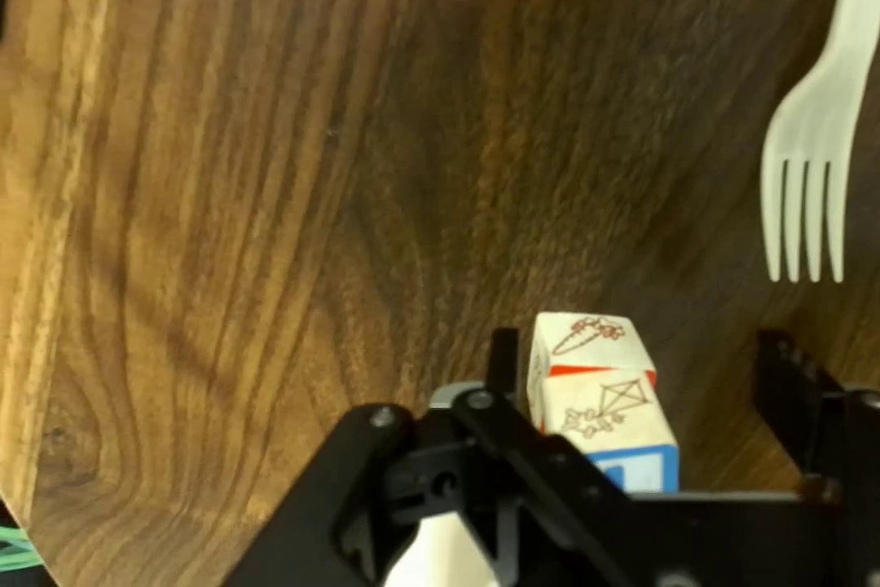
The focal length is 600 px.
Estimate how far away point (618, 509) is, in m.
0.083
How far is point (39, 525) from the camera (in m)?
0.204
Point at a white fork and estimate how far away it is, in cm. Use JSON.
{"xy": [815, 155], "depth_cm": 16.7}
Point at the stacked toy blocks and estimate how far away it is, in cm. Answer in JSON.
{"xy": [607, 399], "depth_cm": 15.1}
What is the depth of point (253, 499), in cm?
20.8
